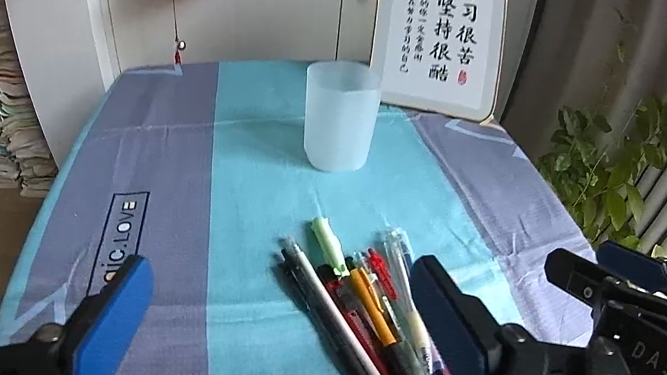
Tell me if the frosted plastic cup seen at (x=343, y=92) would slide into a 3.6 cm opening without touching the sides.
No

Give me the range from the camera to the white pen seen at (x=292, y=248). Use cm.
Around 27.7 cm

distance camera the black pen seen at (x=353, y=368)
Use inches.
Around 8.0 in

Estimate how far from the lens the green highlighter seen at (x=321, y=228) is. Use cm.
Around 28.8 cm

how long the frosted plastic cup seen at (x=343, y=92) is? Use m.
Around 0.114 m

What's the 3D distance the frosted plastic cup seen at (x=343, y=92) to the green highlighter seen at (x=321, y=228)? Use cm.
Around 11.8 cm

